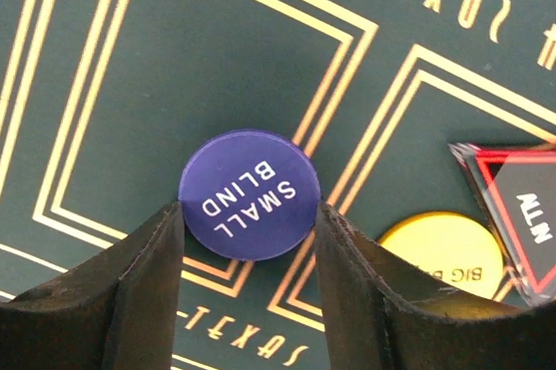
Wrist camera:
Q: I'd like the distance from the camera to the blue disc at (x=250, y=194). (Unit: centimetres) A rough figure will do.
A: Roughly 14 cm.
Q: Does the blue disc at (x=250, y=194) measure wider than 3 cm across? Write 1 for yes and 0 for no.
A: 1
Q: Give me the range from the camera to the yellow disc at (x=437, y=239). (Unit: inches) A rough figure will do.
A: Roughly 6 in.
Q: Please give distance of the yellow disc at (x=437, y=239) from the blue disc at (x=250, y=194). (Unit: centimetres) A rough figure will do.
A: Roughly 7 cm.
